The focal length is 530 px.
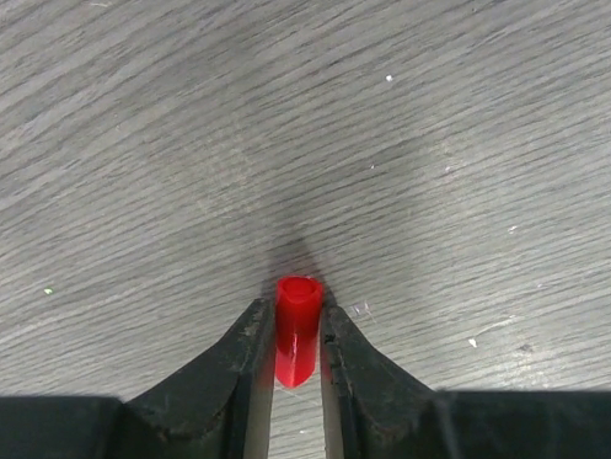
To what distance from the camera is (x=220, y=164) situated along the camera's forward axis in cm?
13.2

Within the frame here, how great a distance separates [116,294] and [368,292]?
0.240ft

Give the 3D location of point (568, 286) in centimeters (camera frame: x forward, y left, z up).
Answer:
(13.9, -6.9, -1.5)

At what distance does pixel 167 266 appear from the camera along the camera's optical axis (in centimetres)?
14.8

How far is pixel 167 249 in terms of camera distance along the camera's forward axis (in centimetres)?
14.5

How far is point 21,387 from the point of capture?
176 mm

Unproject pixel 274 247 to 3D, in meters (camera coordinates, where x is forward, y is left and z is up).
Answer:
(0.142, 0.008, -0.005)

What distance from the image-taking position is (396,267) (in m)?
0.141

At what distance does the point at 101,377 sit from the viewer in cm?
17.1

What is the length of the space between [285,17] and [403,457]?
9.7cm

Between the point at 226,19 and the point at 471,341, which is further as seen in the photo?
the point at 471,341

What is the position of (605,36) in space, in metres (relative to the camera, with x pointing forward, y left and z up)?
(0.111, -0.062, 0.040)

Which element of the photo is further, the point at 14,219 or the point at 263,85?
the point at 14,219

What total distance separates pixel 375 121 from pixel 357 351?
0.054m

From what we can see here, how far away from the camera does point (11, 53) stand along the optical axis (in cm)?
12.4

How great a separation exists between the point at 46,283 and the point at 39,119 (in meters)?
0.050

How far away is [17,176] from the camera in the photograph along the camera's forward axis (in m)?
0.139

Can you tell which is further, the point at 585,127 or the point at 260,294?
the point at 260,294

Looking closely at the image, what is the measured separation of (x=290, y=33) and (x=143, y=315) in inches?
3.59

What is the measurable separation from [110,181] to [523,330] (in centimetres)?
11.9

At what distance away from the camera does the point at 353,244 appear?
139mm
